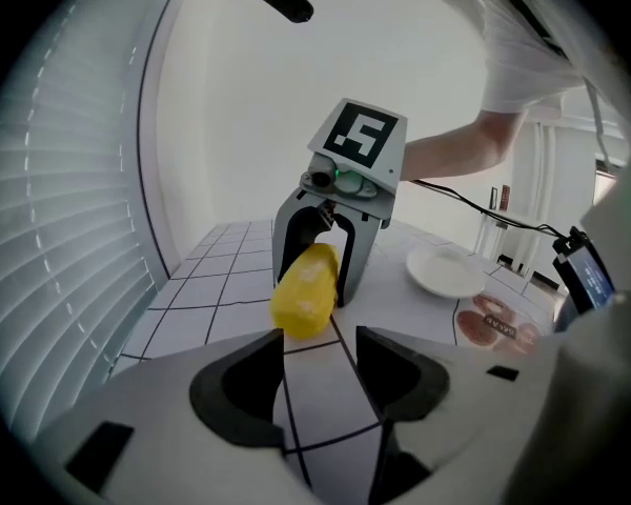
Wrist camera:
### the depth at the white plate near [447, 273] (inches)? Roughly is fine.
8 inches

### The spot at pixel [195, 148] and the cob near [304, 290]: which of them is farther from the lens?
the spot at pixel [195, 148]

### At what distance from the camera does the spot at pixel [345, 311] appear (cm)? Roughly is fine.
15 centimeters

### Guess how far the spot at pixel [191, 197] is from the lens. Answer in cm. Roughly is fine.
30 centimeters

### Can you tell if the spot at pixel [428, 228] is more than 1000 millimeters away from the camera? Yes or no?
no

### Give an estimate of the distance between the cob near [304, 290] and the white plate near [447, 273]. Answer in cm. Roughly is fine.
23 centimeters

